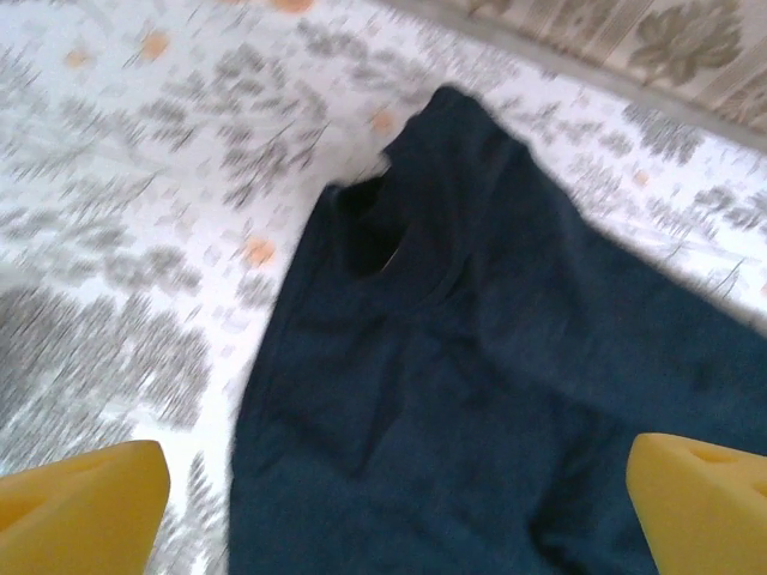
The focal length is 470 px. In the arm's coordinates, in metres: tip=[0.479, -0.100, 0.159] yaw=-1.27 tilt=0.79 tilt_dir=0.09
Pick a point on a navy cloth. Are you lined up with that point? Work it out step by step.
Navy cloth: at (470, 356)
Going straight down, the gripper lands at: (339, 449)
Gap right in the picture ≈ 0.064 m
Gap up in the picture ≈ 0.044 m
Picture right, in the arm's axes = (cos(yaw), sin(yaw)) = (cos(-1.27), sin(-1.27)) = (0.296, -0.955)
Picture up, in the arm's axes = (-sin(yaw), cos(yaw)) = (0.955, 0.296)
Move = gap right * picture right + gap up * picture up = 0.064 * (0.296, -0.955) + 0.044 * (0.955, 0.296) = (0.061, -0.048) m
Target = tip + move = (0.479, -0.100) + (0.061, -0.048) = (0.540, -0.148) m
Distance to move = sqrt(0.061^2 + (-0.048)^2) = 0.078 m
Lined up (within 0.02 m)? 0.078 >= 0.02, so no
